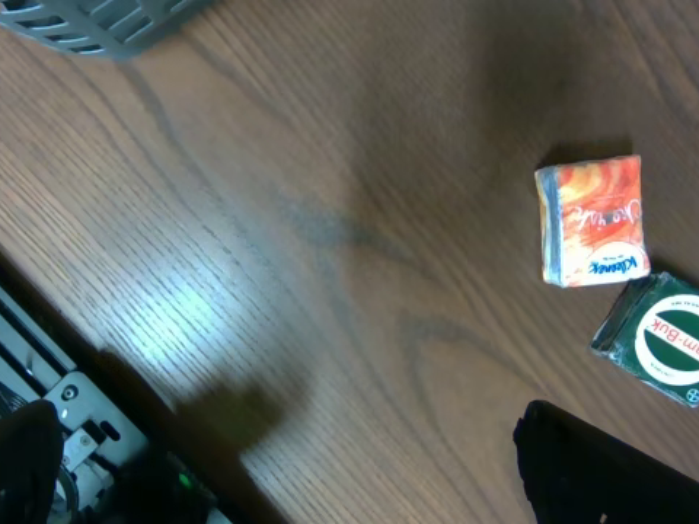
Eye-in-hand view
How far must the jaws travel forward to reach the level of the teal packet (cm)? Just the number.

16.5

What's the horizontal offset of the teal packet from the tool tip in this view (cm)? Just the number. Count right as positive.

+23.3

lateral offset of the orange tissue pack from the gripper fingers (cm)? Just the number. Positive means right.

+17.7

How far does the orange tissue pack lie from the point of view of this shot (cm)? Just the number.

27.1

